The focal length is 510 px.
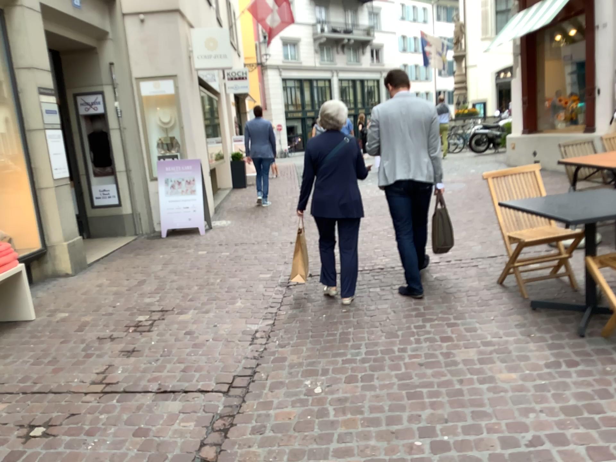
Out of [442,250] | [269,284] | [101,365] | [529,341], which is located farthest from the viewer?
[269,284]

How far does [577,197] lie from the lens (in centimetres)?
303

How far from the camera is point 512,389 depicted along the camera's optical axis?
259cm

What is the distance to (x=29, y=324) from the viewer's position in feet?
13.6

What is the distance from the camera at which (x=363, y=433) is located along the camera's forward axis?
2.42 metres

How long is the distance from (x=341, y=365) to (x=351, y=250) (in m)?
1.17

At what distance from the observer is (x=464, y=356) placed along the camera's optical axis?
300 cm

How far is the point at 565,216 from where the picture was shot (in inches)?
110

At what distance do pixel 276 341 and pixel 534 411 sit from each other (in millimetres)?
1730

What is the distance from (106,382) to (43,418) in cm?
41

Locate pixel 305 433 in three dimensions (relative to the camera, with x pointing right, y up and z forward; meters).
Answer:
(0.01, -0.98, 2.48)

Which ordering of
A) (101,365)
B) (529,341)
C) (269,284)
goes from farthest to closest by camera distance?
1. (269,284)
2. (101,365)
3. (529,341)

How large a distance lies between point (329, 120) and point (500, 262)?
2079 millimetres

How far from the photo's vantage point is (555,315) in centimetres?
340

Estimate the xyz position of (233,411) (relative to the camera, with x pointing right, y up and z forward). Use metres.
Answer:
(-0.37, -0.97, 2.75)

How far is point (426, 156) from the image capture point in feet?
12.6

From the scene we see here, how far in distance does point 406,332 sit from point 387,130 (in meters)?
1.51

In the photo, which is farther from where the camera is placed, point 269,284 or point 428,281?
point 269,284

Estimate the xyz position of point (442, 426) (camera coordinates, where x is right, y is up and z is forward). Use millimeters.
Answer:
(657, -913, 2387)

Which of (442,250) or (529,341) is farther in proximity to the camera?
(442,250)

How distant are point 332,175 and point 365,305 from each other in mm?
1054

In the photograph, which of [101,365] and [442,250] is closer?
[101,365]

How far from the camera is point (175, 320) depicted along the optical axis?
411cm
